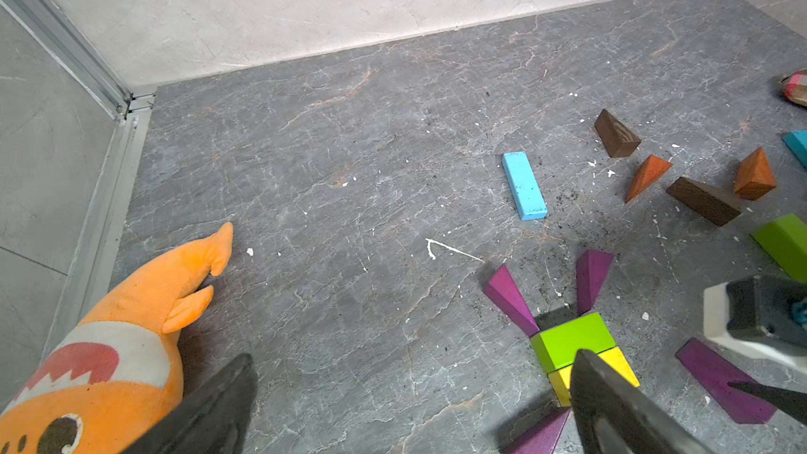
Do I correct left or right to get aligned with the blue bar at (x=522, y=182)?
right
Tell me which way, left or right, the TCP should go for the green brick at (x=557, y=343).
right
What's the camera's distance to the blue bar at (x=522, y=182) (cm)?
38.2 centimeters
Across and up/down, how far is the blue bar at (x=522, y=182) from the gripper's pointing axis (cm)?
right by 13.3 centimeters, down by 7.1 centimeters
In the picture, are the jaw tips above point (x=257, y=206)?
no
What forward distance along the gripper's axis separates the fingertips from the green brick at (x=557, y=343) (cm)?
12.8 centimeters
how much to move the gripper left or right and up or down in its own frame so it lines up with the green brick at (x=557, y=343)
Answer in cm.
right by 12.6 centimeters, down by 14.4 centimeters
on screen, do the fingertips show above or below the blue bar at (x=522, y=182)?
below
